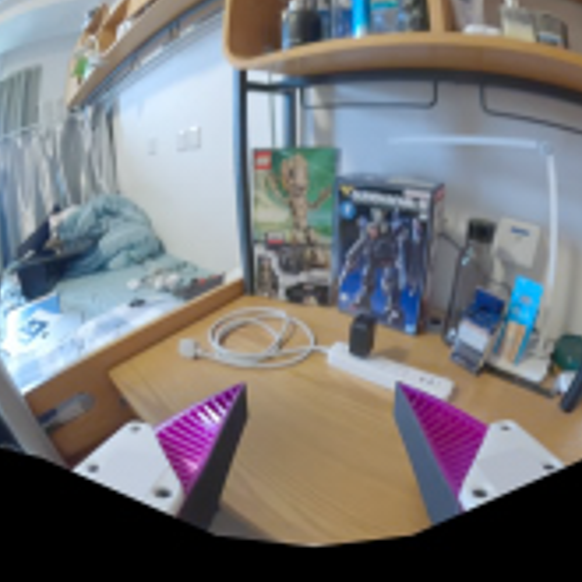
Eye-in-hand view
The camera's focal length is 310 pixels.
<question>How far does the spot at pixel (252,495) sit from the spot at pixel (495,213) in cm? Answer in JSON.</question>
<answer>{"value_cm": 67.5}</answer>
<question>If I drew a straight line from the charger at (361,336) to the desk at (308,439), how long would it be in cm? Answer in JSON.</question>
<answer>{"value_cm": 18.7}</answer>
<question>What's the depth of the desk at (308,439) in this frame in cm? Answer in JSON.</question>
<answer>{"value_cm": 40.0}</answer>
